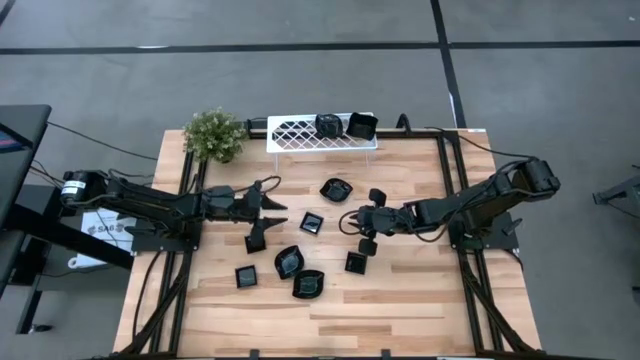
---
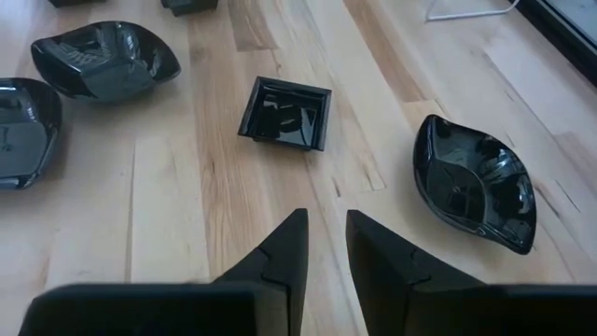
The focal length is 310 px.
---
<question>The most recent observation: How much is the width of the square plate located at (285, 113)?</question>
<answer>6.3 centimetres</answer>
